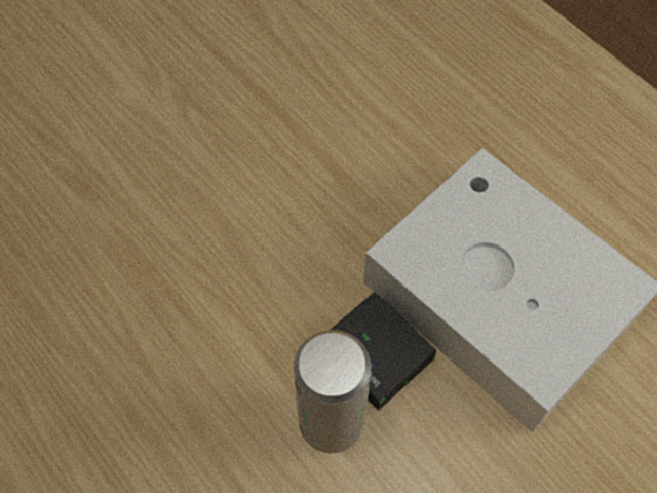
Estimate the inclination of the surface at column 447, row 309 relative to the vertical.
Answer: 90 degrees.
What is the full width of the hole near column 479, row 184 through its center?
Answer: 16 mm.
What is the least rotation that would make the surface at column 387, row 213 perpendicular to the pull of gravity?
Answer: 0 degrees.
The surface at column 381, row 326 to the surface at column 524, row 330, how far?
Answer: 117 mm.
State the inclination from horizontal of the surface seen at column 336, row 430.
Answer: 90 degrees.
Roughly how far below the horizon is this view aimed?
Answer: 62 degrees.
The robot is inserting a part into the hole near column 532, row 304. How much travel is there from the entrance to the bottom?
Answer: 7 mm.
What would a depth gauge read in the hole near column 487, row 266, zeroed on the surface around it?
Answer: 7 mm.
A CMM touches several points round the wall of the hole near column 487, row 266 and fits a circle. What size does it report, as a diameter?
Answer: 44 mm.
